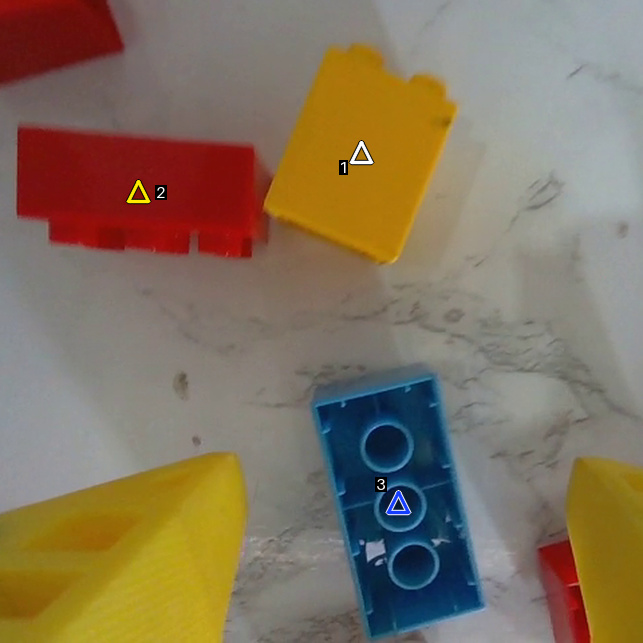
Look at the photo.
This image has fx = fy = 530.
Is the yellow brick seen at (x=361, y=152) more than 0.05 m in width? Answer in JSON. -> {"result": false}
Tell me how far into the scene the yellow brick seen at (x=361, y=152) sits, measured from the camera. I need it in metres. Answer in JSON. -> {"result_m": 0.115}
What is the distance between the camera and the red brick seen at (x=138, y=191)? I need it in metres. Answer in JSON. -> {"result_m": 0.110}
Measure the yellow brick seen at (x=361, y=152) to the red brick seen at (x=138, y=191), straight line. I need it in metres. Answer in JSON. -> {"result_m": 0.048}
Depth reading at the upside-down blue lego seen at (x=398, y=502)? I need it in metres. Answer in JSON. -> {"result_m": 0.136}
